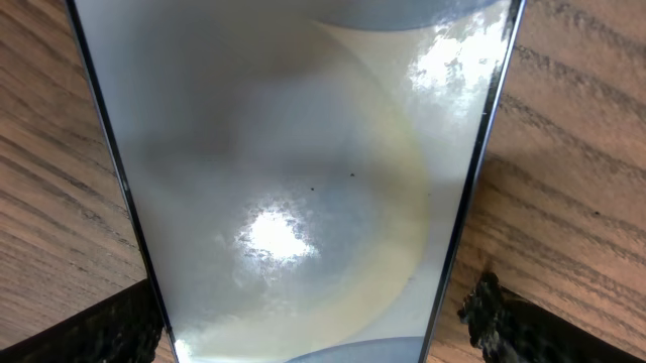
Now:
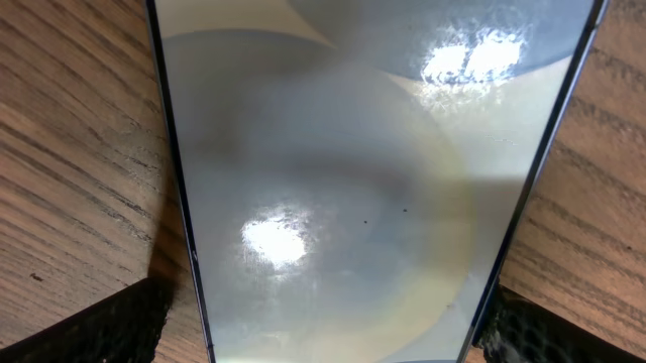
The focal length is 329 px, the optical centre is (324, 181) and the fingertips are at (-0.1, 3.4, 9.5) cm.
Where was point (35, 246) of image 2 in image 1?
out of view
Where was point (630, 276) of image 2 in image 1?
[600, 244]
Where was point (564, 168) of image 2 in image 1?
[523, 128]
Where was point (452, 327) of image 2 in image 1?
[417, 300]
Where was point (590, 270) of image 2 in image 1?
[559, 239]
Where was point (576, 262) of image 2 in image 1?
[544, 230]
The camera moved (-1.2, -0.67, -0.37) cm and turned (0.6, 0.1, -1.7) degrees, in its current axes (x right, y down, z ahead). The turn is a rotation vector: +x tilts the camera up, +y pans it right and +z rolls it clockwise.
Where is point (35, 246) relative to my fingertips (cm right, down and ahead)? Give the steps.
In image 1: out of view, so can't triangulate
Depth ≈ 9.1 cm
Right of the camera = (x − centre x) × depth ÷ focal length = (35 − 324) × 9.1 ÷ 329 = -8.0 cm
Down from the camera = (y − centre y) × depth ÷ focal length = (246 − 181) × 9.1 ÷ 329 = 1.8 cm
Offset = (right, down, depth) − fingertips = (-8.0, 1.8, 9.1) − (-0.1, 3.4, 9.5) = (-7.9, -1.6, -0.4) cm
If I closed now, would that point be between the fingertips? no
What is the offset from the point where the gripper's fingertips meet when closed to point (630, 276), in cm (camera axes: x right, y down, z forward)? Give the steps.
In image 1: (600, 244)
Lens distortion: small
Corrected for the turn = (600, 244) rotated by (-0.6, -0.1, 1.7) degrees = (598, 256)
Disparity in x = 598 − 630 = -32 px
Pixels from centre = 598 − 324 = 274 px
Depth = (focal length × move right − pixels from centre × move ahead) ÷ disparity = (329 × (-1.2) − 274 × (-0.37)) ÷ (-32) = (-394.8 − (-101.38)) ÷ (-32) = -293.42 ÷ (-32) = 9.2 cm
Right of the camera ≈ 8.7 cm
Down from the camera ≈ 2.7 cm
Offset = (right, down, depth) − fingertips = (8.7, 2.7, 9.2) − (-0.1, 3.4, 9.5) = (8.8, -0.7, -0.3) cm
If I closed now, would that point be between the fingertips? no
